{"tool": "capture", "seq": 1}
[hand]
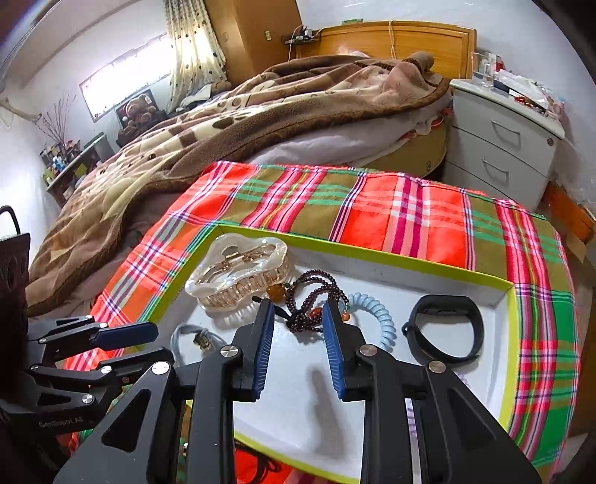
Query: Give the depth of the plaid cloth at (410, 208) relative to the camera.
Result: 0.216 m
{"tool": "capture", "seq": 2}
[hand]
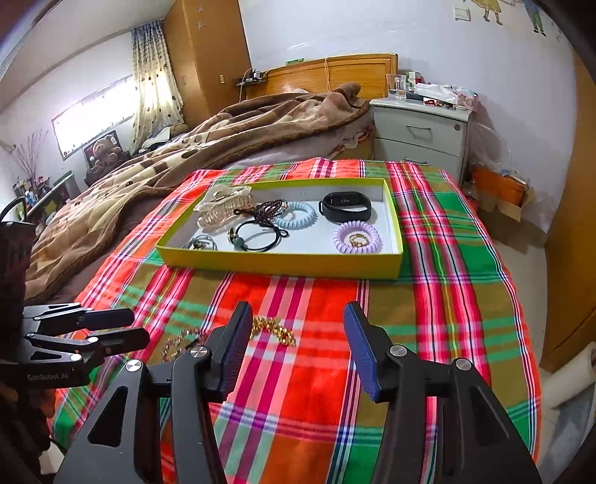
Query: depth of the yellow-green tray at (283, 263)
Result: 0.213 m
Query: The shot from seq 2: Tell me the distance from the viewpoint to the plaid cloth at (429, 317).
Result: 0.166 m
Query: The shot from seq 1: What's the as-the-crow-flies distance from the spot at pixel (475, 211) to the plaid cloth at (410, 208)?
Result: 0.086 m
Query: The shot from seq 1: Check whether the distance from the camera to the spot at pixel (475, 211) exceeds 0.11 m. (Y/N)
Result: Y
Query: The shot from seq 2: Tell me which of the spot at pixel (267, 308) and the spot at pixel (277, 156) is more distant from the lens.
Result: the spot at pixel (277, 156)
